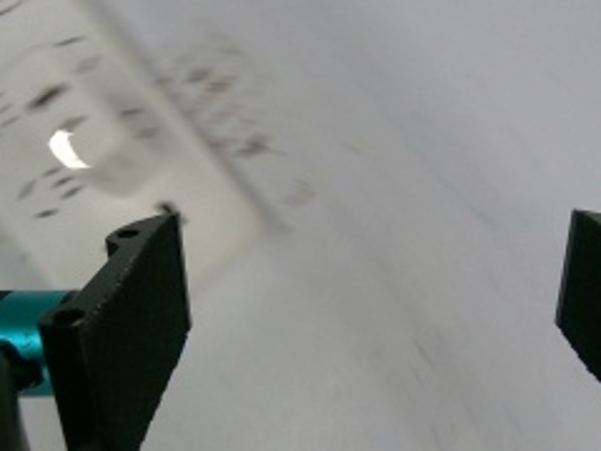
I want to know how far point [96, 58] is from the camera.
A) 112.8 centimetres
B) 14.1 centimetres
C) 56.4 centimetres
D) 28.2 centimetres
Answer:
D)
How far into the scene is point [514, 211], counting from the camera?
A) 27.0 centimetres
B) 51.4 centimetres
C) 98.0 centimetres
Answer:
A)
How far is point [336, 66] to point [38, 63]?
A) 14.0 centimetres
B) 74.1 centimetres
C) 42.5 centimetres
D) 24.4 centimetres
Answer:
A)
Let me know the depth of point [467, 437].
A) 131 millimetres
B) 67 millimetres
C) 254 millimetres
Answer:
C)
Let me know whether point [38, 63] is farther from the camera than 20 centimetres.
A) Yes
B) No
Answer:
A)
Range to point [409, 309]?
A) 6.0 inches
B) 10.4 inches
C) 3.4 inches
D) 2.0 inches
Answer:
B)
